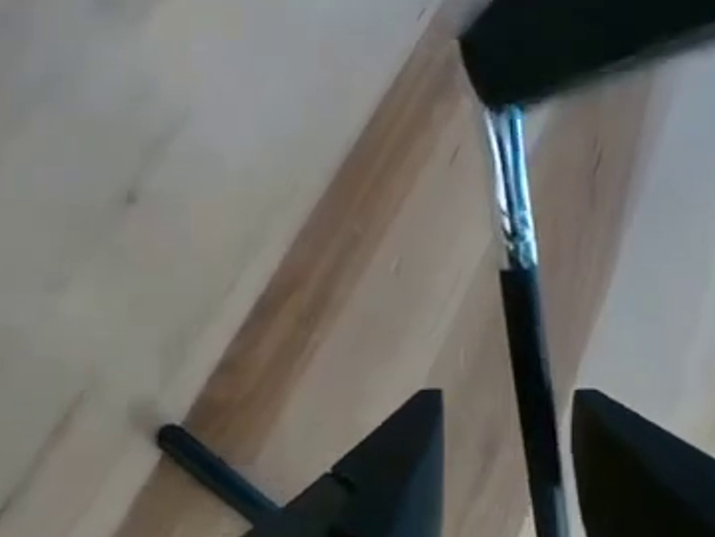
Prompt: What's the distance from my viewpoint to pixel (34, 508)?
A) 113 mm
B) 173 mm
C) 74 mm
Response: A)

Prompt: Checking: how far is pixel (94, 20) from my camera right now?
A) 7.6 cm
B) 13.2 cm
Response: B)

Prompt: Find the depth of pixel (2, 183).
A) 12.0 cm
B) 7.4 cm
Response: A)

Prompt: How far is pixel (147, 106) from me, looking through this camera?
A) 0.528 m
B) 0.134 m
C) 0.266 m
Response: B)

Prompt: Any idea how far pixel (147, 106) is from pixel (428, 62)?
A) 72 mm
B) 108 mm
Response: A)

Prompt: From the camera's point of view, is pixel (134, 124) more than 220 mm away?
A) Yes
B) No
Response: B)

